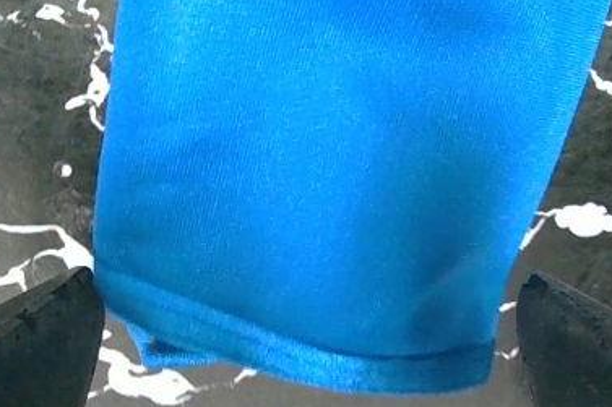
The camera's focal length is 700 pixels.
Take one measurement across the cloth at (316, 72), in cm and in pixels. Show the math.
Real span ≈ 8.3 cm
Edge pixels: (115, 45), (575, 107)
Apparent span = √((575 - 115)² + (107 - 45)²) = 464 px
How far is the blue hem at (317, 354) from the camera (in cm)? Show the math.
Real span ≈ 7.5 cm
Edge pixels: (112, 313), (475, 387)
Apparent span = √((475 - 112)² + (387 - 313)²) = 370 px
Distance from the camera = focal length × real span / apparent span = 700 × 7.5 / 370 = 14.2 cm
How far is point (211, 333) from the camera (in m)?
0.130
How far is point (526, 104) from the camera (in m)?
0.125
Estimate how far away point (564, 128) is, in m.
0.134
